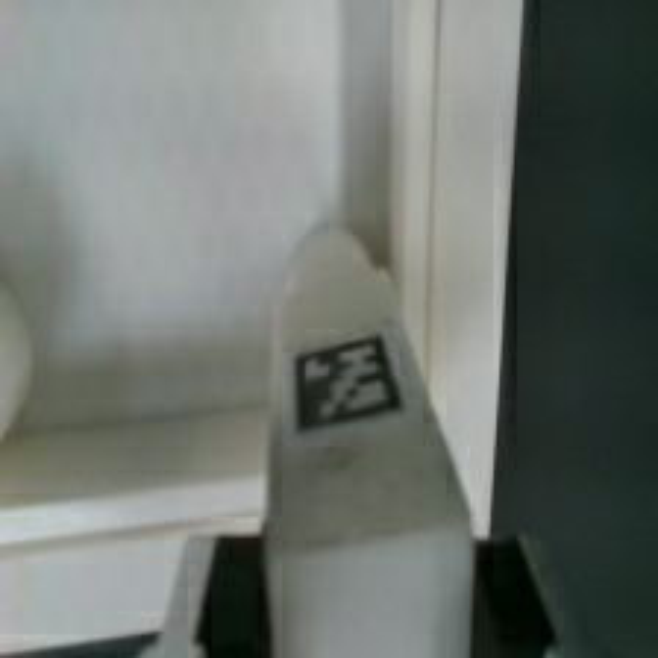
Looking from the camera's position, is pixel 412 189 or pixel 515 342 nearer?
pixel 412 189

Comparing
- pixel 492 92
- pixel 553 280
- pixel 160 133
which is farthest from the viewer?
pixel 553 280

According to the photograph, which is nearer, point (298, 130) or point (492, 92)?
point (492, 92)

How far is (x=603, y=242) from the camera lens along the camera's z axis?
0.160m

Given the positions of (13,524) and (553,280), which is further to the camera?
(553,280)

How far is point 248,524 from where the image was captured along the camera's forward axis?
0.142m

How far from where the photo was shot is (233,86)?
5.45 inches

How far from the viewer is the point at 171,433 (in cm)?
15.4

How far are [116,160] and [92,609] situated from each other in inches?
3.08

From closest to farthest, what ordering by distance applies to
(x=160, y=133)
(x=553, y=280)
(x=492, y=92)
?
1. (x=492, y=92)
2. (x=160, y=133)
3. (x=553, y=280)

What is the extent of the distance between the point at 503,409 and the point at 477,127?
7.3cm

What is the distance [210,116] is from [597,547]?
17.4cm

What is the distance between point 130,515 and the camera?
138 millimetres

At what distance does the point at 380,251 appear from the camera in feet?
0.501

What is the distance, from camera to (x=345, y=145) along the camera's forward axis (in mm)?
145

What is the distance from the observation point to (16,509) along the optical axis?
5.34 inches

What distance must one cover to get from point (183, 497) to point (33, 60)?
0.271 ft

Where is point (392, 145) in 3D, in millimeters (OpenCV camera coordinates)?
(18, -31, 143)

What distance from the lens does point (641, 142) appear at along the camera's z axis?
0.153 metres

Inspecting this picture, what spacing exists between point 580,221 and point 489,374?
5.2 cm

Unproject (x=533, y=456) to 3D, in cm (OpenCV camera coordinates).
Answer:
(7.5, 2.8, 17.6)

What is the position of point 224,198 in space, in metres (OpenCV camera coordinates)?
(-0.034, -0.022, 0.145)
